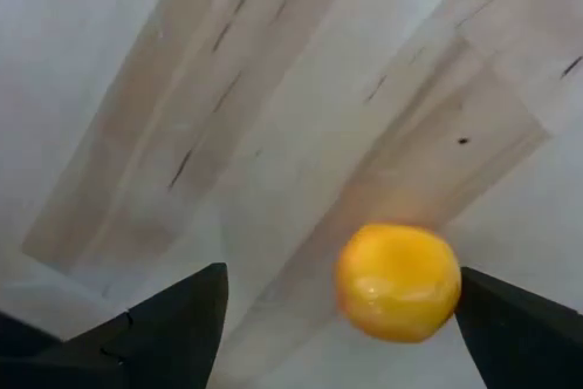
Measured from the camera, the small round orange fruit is 90 mm away.
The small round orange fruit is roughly 31 mm across.
